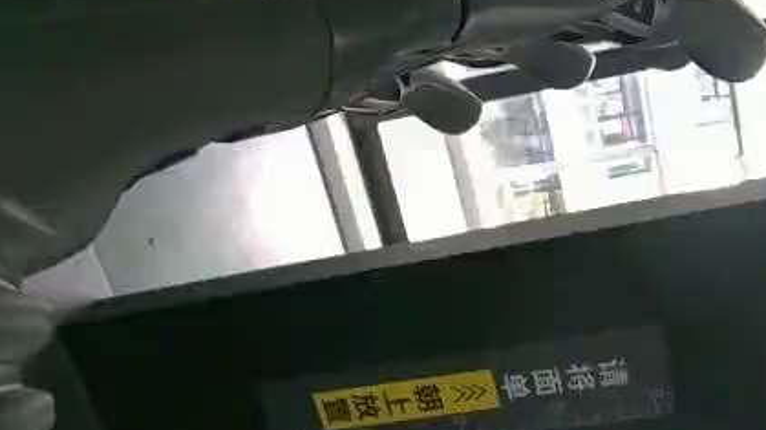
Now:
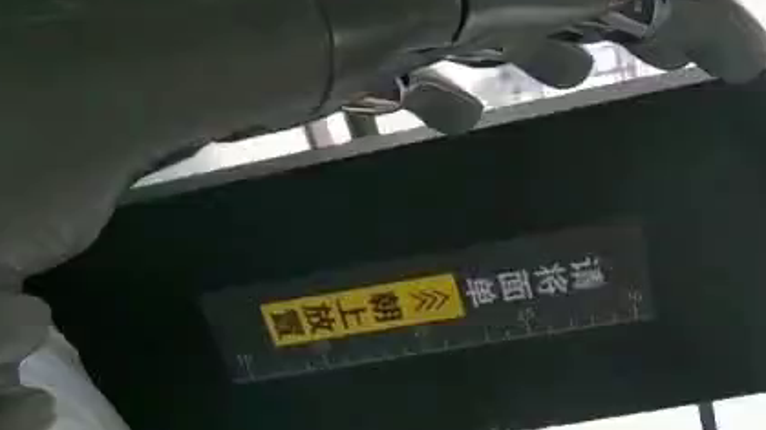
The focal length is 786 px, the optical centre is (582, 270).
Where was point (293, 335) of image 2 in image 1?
[342, 421]
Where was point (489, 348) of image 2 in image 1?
out of view
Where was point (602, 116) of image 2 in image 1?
[625, 235]
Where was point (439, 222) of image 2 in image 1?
[480, 323]
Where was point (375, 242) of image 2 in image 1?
[420, 340]
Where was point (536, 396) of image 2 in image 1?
out of view
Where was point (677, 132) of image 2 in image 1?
[697, 249]
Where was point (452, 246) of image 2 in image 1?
[487, 345]
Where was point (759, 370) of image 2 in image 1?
out of view
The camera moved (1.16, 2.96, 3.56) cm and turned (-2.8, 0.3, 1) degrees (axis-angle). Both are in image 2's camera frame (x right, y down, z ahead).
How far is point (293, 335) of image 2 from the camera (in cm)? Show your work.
In image 1: (342, 421)
Lens distortion: small
With the camera's turn undone = (342, 421) rotated by (2.8, -0.3, -1) degrees = (342, 386)
Parallax in y = 386 - 335 = 51 px
Pixels from centre = 386 - 270 = 116 px
Depth = (focal length * move down - pixels from centre * move ahead) / parallax = (786 * 2.96 - 116 * 3.56) / 51 = (2326.56 - 412.96) / 51 = 1913.6 / 51 = 37.5 cm
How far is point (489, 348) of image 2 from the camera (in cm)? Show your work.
In image 1: out of view, so can't triangulate
Depth ≈ 36.7 cm
